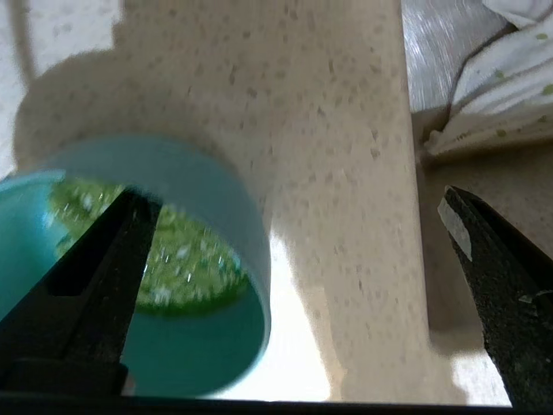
Along the viewing direction, how far away is the spot at pixel 251,362 in cm?
14.6 cm
So how far is the bowl @ 199,190 from the spot at pixel 251,362 in cm?
7.4 cm
Find the distance between the spot at pixel 143,388 and the spot at pixel 16,53. Answer in cm.
14.9 cm
quick check: the bowl @ 199,190 or the spot at pixel 437,162 closer to cam?
The bowl @ 199,190
How far away from the viewer does the spot at pixel 227,278 sit in cm?
17.7 cm
Next, the distance between the spot at pixel 63,59 and the spot at pixel 437,162. Answer in cm.
33.8 cm
